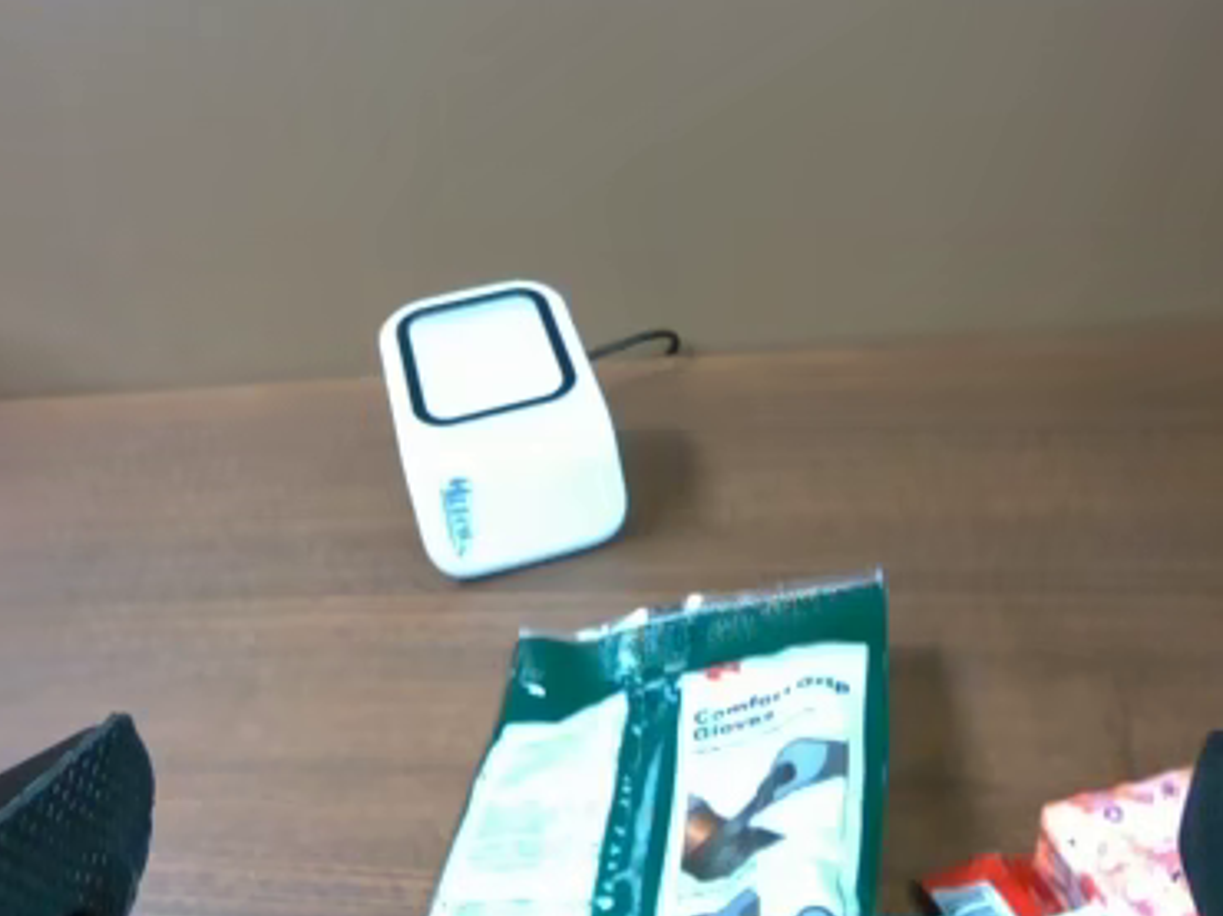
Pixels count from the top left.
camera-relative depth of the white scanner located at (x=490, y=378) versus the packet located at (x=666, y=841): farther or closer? farther
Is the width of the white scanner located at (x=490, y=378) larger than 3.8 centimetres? yes
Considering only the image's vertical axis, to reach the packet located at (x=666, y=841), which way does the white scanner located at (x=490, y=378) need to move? down
